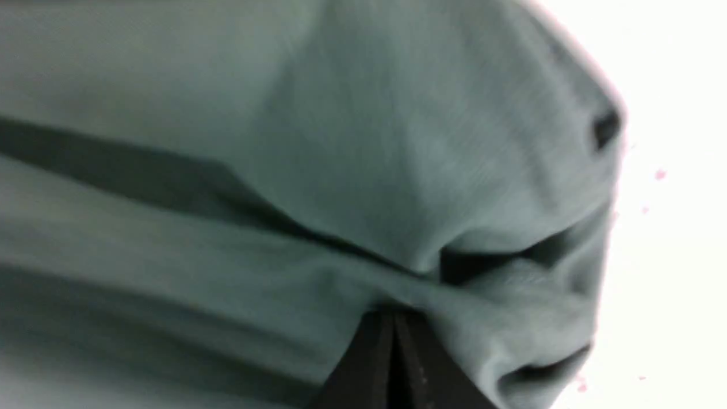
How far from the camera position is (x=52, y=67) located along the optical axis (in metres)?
0.129

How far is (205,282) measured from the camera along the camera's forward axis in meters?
0.134

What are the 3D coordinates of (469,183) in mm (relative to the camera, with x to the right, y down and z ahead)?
(25, -5, 122)

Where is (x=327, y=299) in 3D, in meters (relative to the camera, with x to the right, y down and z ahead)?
(-0.009, 0.023, 0.128)

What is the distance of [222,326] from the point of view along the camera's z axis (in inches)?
5.37

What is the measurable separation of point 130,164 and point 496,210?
0.299ft

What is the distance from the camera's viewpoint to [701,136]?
0.435ft

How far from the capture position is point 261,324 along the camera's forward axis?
0.134 metres

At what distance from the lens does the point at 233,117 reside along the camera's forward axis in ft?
0.422

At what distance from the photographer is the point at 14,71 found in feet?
0.424

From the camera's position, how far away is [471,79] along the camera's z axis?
120mm

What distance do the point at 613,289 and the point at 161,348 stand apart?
12.4 cm

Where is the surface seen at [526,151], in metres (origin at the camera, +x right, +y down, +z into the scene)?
(0.039, -0.013, 0.123)

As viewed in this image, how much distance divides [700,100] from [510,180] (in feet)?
0.178

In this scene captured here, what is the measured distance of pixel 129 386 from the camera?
5.63 inches

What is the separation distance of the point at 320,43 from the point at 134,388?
0.104 meters

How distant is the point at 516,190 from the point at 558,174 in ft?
0.039

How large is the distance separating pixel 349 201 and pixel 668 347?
101mm
